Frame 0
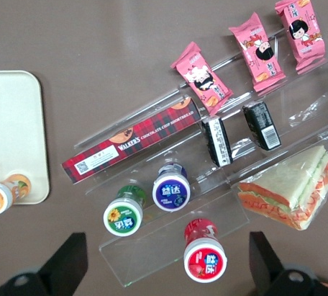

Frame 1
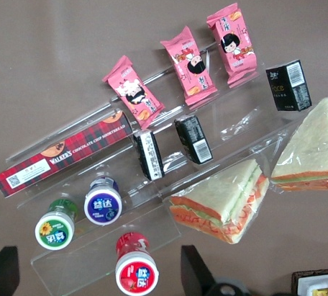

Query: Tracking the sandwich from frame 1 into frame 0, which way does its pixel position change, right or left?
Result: right
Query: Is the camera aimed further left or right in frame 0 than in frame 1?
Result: left
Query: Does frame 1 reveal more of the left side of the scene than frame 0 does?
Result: no
